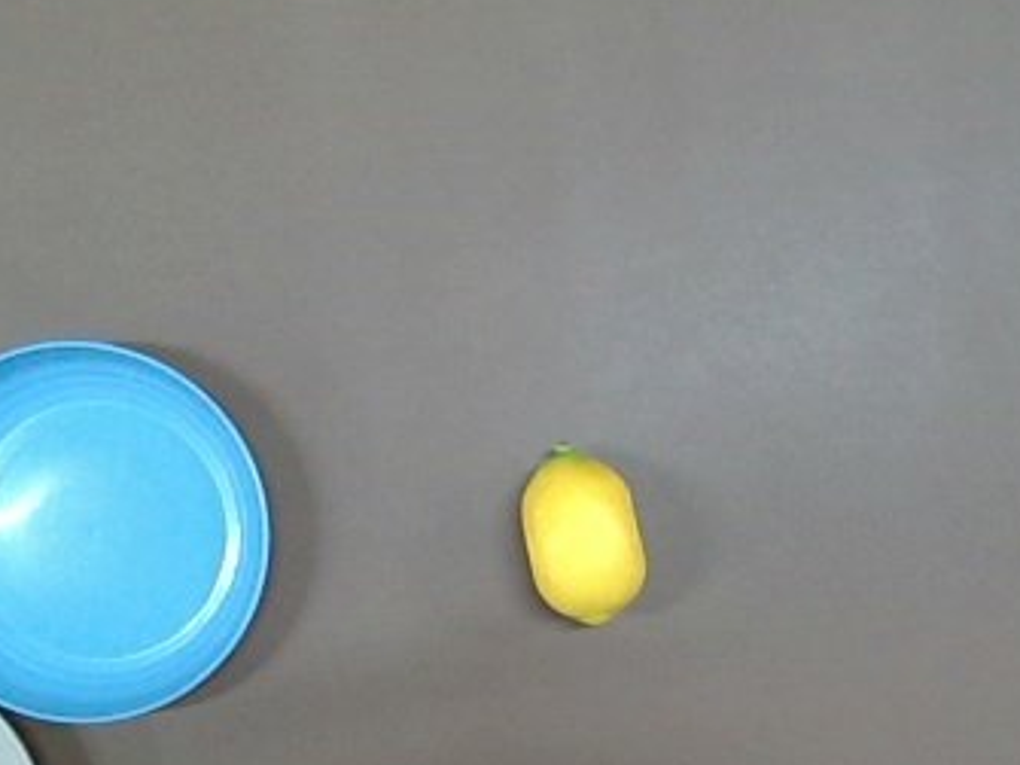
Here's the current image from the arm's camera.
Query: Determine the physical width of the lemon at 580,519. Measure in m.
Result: About 0.05 metres.
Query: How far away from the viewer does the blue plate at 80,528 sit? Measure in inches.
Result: About 24 inches.
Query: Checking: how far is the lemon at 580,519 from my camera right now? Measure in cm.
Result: About 58 centimetres.
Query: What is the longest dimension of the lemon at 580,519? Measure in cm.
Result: About 9 centimetres.
